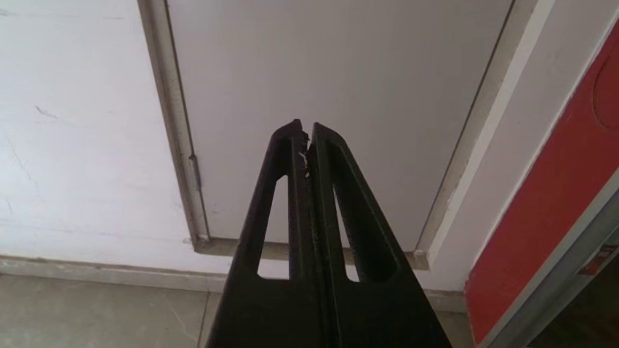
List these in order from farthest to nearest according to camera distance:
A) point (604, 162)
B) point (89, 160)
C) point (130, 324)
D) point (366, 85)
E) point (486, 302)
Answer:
point (130, 324)
point (486, 302)
point (89, 160)
point (366, 85)
point (604, 162)

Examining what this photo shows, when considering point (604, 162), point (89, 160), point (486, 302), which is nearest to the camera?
point (604, 162)

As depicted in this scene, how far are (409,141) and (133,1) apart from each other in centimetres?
53.2

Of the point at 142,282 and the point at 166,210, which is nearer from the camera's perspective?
the point at 166,210

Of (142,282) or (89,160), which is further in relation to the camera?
(142,282)

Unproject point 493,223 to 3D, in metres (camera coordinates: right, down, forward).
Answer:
(0.368, 0.098, 0.996)

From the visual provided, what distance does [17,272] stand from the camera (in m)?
1.226

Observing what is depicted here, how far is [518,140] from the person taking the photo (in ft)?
2.735

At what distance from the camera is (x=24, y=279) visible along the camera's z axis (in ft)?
4.053

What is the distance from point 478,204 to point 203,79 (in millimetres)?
582

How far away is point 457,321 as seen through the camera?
1.259 meters

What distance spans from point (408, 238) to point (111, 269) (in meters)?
0.755

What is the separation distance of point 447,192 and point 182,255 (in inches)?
25.18

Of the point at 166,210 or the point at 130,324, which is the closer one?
the point at 166,210

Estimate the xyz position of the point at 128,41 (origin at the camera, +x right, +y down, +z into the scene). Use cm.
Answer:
(-28.4, -20.9, 70.7)

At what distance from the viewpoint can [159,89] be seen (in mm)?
782

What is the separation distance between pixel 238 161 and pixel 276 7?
1.146 feet

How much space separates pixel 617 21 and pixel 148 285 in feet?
3.729

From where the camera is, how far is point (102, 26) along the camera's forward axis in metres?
0.687

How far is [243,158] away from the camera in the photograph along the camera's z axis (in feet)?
3.084

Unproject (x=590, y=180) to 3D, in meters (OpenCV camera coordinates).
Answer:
(0.392, 0.008, 0.701)

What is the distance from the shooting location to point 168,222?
3.471 feet

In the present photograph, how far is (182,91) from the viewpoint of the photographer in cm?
81.9
